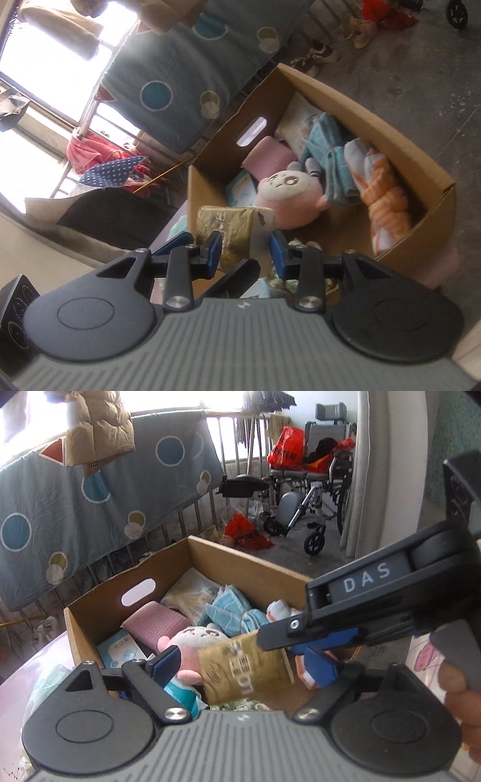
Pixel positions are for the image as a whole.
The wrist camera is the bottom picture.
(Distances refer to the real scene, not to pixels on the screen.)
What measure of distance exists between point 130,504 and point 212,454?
0.707 metres

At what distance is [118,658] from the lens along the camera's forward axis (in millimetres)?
322

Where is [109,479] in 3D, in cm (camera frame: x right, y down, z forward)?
(-78.4, -67.9, 101.2)

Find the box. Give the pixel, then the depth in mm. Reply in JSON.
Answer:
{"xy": [247, 561], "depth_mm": 333}

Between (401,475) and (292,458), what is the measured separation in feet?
2.329

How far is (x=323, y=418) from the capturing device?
4.440ft

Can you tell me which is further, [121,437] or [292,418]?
[292,418]

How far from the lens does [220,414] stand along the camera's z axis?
50.38 inches

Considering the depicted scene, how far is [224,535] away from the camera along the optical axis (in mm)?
1536

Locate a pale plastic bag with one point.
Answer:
[45,685]

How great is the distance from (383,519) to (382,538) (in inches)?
4.87

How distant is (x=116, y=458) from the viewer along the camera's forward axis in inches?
35.57

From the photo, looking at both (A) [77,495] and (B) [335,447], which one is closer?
(A) [77,495]

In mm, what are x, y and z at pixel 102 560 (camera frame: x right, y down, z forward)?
(-919, -230, 1241)

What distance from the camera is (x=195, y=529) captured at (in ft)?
5.430

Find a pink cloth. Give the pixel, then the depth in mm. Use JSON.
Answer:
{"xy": [155, 621], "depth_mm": 365}

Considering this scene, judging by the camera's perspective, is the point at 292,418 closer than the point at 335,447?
No

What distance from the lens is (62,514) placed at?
895 millimetres

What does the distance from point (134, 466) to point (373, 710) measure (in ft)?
4.885

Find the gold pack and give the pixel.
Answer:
[245,669]

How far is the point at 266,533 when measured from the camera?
1661 mm
